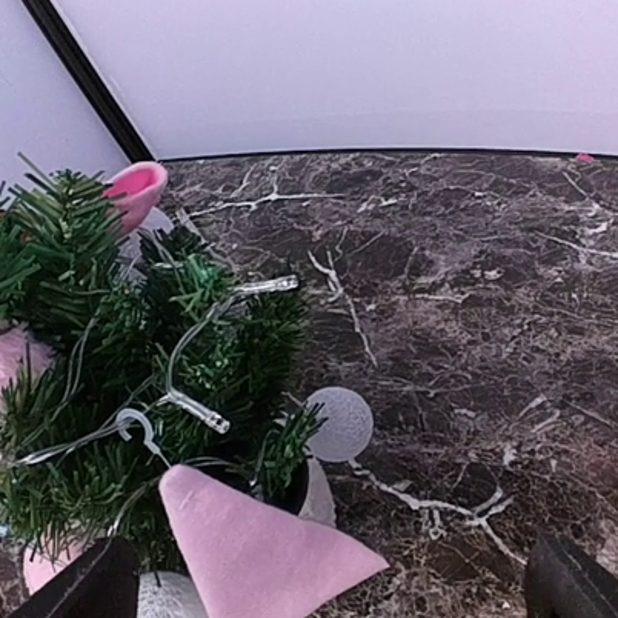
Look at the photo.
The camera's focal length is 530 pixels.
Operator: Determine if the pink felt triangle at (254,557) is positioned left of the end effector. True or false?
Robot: True
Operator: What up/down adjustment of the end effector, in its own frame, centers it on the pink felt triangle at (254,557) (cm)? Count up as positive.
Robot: -7.5
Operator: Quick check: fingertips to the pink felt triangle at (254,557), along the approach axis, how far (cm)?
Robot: 5.9
